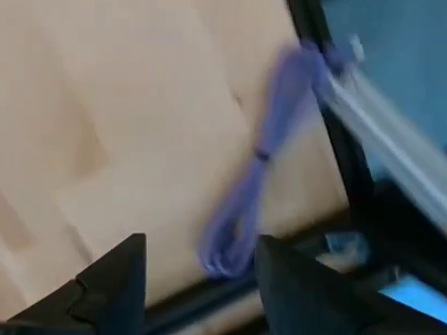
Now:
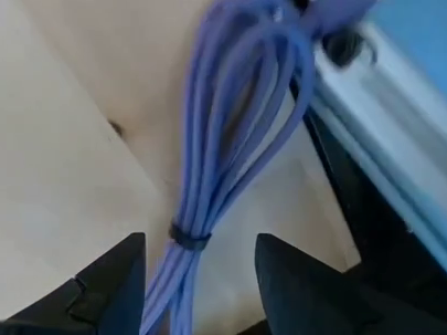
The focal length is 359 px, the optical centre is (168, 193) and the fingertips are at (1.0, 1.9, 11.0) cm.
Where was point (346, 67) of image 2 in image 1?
[345, 85]
